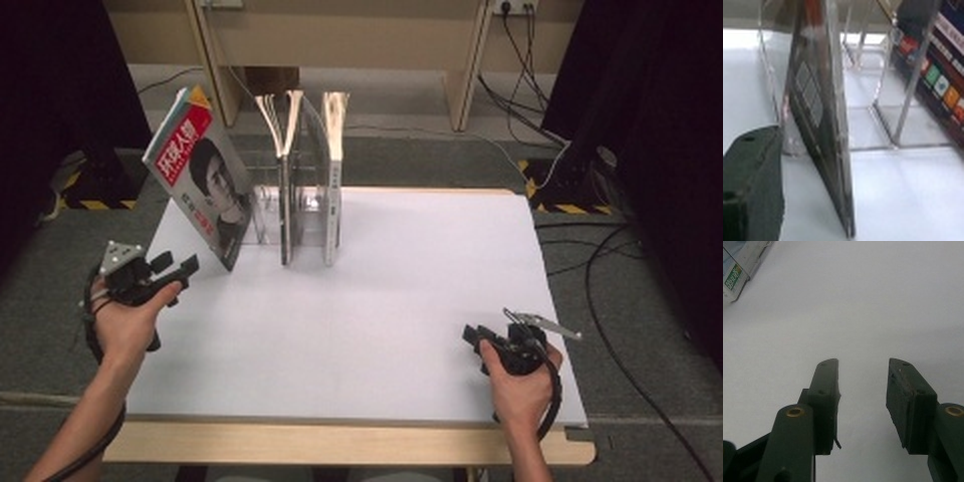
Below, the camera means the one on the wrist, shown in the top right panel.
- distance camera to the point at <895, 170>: 29.0 cm
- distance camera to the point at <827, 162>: 24.5 cm
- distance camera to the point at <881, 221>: 25.4 cm
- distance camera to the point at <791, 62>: 25.1 cm
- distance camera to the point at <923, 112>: 34.3 cm
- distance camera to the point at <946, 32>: 32.7 cm
